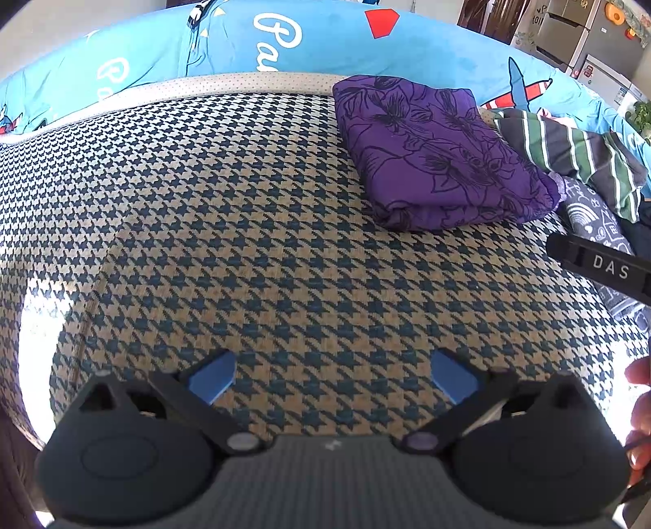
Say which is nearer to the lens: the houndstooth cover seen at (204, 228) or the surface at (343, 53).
The houndstooth cover seen at (204, 228).

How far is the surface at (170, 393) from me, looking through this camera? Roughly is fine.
3 in.

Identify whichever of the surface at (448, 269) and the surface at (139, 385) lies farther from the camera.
The surface at (448, 269).

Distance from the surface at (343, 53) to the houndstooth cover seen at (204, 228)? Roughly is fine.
15 in.

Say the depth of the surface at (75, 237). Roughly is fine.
10 in.

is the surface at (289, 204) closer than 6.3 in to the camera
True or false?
False.

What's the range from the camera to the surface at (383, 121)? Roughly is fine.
13 in.

